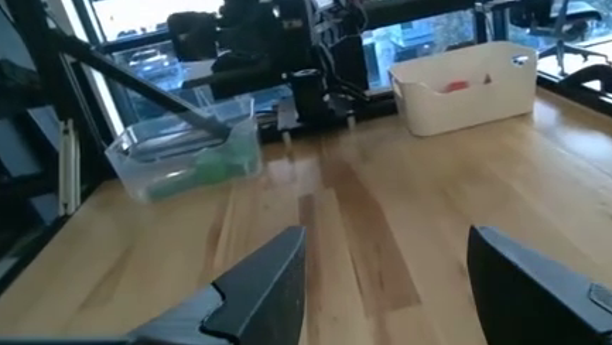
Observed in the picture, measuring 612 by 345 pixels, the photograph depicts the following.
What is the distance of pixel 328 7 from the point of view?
68.9 cm

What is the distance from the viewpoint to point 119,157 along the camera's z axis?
60.6 centimetres

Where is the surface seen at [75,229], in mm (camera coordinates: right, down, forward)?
(-289, 72, 611)

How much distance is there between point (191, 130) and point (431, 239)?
1.484 ft

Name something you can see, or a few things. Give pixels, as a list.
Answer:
- clear tray (177, 157)

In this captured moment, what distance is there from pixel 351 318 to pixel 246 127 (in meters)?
0.334

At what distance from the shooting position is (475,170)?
50.9cm

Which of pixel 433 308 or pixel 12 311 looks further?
pixel 12 311

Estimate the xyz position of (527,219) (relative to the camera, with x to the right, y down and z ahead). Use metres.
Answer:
(0.203, 0.043, 0.402)

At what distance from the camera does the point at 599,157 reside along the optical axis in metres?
0.469

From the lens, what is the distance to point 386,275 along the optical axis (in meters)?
0.379

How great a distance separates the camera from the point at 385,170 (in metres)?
0.563

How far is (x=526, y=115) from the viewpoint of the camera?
62.1 cm

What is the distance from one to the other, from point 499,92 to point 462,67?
14.2 centimetres

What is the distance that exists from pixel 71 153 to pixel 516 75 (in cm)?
65.4

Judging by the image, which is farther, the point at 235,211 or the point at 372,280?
the point at 235,211

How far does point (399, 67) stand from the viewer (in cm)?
72.4

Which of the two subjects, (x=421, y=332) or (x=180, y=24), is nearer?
(x=421, y=332)
